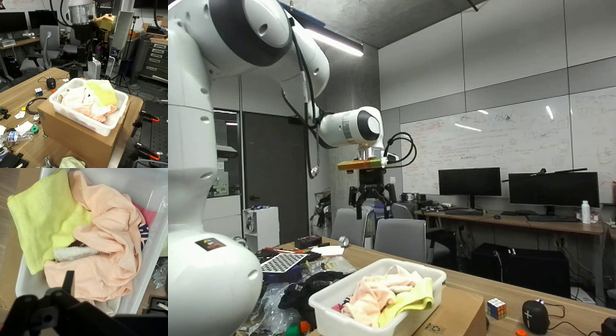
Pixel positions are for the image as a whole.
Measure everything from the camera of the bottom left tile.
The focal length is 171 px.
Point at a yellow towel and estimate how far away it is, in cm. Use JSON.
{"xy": [43, 221], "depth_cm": 32.8}
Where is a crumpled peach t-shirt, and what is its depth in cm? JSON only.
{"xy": [118, 219], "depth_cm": 36.4}
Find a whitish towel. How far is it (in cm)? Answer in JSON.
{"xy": [76, 253], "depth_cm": 36.2}
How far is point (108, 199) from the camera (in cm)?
36.5
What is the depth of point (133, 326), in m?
0.088
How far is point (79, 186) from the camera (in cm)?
39.2
